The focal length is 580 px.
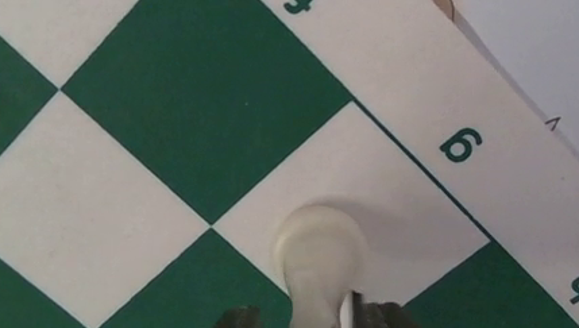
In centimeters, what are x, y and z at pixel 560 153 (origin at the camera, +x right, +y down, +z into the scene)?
(4.7, -0.2, 9.9)

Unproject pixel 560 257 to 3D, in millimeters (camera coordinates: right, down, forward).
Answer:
(50, 17, 107)

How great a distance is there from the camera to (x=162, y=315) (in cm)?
12.0

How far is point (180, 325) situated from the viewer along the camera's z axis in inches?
4.73

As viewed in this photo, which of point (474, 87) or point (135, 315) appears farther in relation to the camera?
point (135, 315)

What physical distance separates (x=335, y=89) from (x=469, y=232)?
0.120 ft

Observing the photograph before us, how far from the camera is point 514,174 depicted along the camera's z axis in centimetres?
10.2

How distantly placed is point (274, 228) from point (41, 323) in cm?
5.5

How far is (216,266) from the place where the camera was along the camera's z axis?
0.375ft

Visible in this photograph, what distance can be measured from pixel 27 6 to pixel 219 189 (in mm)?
46

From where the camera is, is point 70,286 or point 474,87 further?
point 70,286

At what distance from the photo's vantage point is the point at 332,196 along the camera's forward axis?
0.106 metres

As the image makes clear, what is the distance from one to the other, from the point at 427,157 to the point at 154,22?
0.053 metres

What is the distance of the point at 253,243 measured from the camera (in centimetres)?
11.1

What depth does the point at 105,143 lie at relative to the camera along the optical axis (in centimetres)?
10.7

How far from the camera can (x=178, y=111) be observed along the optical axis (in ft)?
0.338

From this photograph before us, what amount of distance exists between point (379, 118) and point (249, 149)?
0.024m

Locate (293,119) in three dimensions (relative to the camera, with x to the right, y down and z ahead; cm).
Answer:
(0.1, -0.8, 10.2)

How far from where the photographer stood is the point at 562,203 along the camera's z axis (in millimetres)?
103

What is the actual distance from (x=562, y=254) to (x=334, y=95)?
52 millimetres
